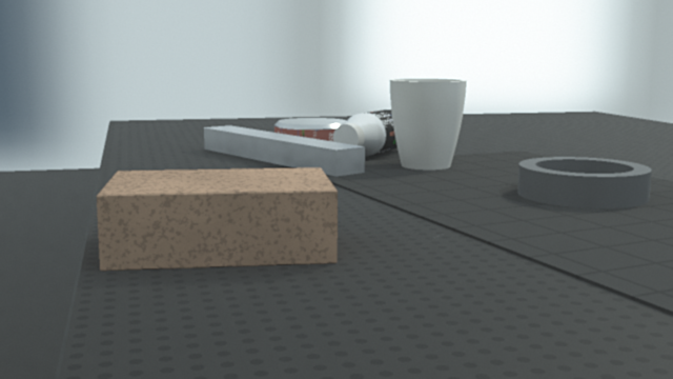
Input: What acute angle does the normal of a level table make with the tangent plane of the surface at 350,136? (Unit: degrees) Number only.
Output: 1
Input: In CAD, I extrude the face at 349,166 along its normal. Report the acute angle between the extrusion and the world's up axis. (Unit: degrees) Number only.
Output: 90
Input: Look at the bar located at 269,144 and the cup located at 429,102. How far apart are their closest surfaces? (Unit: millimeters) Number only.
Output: 44
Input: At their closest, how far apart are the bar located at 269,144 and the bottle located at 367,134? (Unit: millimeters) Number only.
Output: 29
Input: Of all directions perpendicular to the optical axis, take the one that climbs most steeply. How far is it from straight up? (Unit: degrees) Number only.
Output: 11
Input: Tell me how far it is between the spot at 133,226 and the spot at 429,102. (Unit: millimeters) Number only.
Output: 383
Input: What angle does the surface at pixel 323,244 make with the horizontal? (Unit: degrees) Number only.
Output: 90
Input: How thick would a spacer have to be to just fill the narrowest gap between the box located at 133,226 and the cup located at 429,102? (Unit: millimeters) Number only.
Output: 250
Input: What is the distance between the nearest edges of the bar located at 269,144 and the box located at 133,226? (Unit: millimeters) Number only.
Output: 204
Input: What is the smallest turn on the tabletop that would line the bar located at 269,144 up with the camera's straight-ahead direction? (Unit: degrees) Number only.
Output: 40
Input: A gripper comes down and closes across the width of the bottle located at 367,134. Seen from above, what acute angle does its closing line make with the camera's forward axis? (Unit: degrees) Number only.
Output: 60
